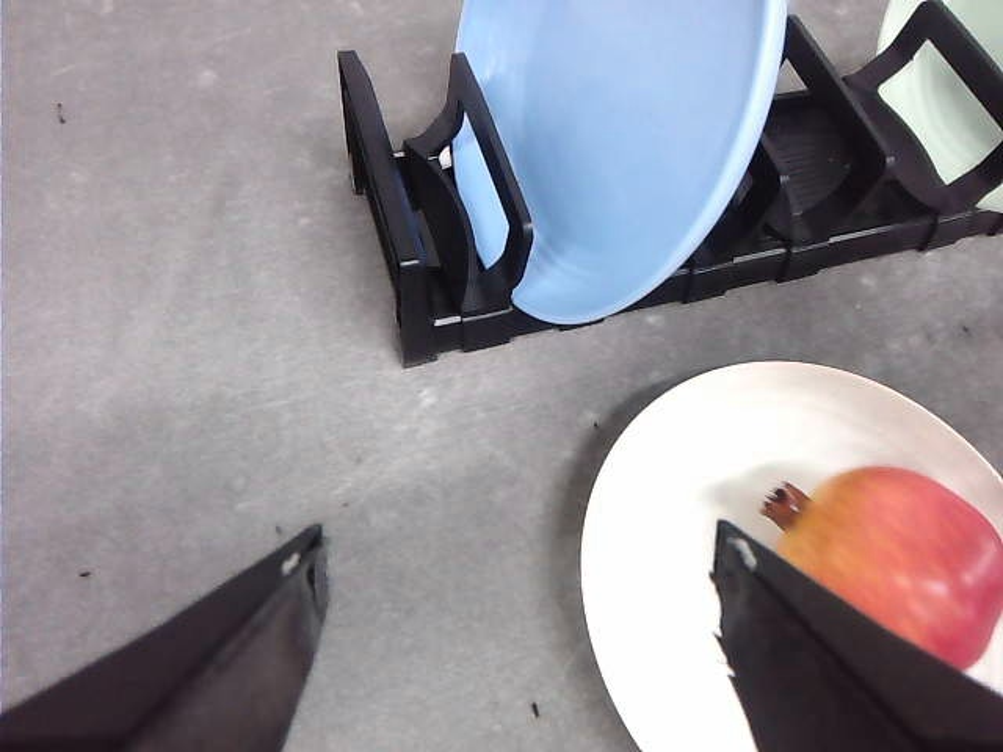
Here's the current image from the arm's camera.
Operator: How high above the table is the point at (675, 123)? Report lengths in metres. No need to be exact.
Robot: It's 0.12 meters up.
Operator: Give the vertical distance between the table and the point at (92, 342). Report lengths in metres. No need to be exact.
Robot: It's 0.00 meters up.
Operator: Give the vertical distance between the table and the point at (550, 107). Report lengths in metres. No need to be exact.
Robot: It's 0.06 meters up.
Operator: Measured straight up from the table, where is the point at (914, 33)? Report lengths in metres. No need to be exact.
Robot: Its height is 0.07 meters.
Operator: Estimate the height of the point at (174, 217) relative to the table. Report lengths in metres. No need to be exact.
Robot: It's 0.00 meters up.
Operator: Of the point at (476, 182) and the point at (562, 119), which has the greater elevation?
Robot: The point at (562, 119) is higher.
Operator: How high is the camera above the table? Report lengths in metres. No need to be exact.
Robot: It's 0.30 meters up.
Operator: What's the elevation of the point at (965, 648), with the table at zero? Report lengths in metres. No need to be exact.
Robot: It's 0.07 meters up.
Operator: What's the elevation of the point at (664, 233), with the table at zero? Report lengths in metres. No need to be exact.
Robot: Its height is 0.10 meters.
